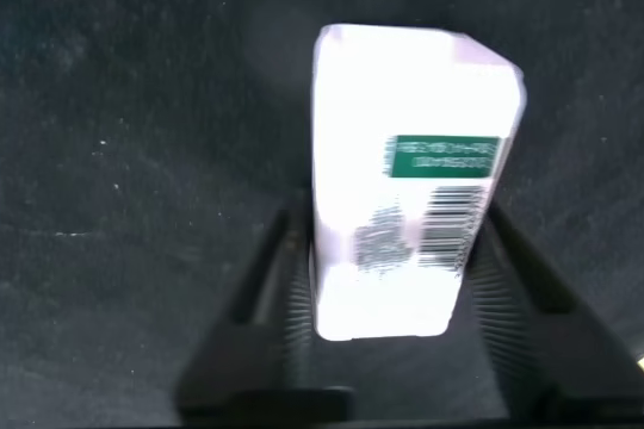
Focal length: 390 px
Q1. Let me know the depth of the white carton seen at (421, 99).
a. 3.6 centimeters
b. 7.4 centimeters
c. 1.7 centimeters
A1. b.

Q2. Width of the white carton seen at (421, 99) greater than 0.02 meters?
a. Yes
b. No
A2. a.

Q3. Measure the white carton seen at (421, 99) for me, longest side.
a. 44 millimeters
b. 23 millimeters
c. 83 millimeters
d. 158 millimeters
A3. c.

